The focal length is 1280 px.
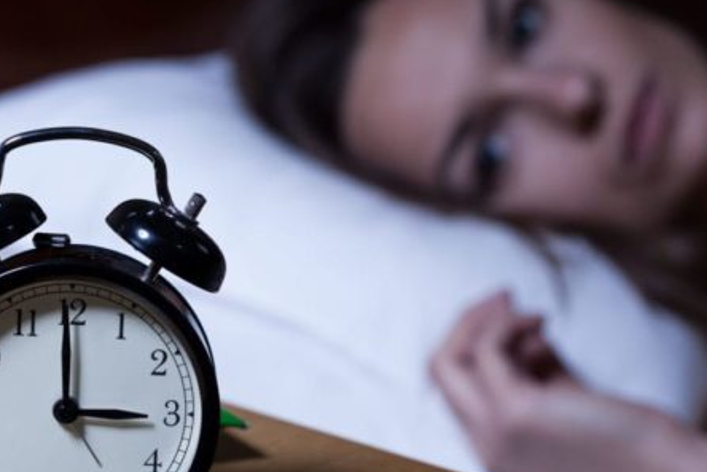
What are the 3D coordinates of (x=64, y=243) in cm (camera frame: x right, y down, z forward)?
(-13, 0, 58)

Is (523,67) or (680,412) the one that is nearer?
(680,412)

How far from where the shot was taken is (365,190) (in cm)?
145

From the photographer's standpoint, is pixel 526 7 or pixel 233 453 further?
pixel 526 7

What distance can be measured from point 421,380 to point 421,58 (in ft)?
1.65

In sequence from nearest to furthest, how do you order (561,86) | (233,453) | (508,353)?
(233,453)
(508,353)
(561,86)

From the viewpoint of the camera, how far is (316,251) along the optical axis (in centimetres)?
132

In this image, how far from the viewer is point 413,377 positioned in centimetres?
125

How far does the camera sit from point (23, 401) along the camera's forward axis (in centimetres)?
57

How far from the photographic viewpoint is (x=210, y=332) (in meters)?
1.29

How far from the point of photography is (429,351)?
128cm

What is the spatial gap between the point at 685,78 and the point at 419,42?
375 mm

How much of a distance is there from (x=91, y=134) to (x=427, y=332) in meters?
0.74

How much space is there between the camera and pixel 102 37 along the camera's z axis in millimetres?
1628

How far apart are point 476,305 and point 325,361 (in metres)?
0.17

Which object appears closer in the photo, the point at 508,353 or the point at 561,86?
the point at 508,353

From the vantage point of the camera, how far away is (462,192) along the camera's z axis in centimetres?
163

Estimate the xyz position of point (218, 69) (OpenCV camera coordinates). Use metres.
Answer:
(-0.18, -0.23, 1.75)

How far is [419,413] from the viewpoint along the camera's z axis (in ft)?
4.01

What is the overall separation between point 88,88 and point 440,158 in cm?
44

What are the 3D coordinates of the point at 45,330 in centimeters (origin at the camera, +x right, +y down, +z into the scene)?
(-14, 4, 57)

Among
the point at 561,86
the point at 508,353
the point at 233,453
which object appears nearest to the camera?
the point at 233,453

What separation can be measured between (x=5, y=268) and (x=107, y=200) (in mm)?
758
